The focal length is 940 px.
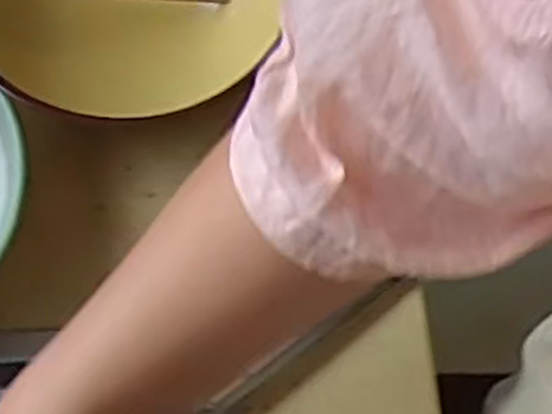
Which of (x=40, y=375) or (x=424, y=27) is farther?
(x=40, y=375)

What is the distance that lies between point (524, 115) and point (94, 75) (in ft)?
1.040

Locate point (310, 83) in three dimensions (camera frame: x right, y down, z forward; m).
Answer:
(0.010, -0.037, 0.282)

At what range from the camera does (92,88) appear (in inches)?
20.78

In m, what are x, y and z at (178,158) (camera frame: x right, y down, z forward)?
(-0.052, -0.026, 0.494)

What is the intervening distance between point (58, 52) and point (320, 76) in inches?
10.56

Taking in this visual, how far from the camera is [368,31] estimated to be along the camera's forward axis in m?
0.268

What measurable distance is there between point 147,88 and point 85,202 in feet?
0.288

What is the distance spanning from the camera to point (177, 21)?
1.680 ft

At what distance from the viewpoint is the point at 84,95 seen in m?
0.528

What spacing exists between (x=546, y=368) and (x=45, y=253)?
0.249m

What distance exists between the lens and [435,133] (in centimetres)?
27.6

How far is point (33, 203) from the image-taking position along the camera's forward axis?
0.471 meters

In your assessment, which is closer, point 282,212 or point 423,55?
point 423,55

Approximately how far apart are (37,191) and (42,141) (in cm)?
2.5

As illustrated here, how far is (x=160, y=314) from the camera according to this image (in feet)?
1.044

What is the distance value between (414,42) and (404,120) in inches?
0.94

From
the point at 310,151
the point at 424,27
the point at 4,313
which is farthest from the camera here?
the point at 4,313

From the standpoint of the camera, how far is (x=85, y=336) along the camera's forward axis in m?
0.320

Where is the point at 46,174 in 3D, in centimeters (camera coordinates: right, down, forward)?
(-11.7, -1.6, 47.3)

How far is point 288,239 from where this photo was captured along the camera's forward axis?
31.4 centimetres

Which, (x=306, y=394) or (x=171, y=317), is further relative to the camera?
(x=306, y=394)

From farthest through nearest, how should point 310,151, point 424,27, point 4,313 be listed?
point 4,313
point 310,151
point 424,27
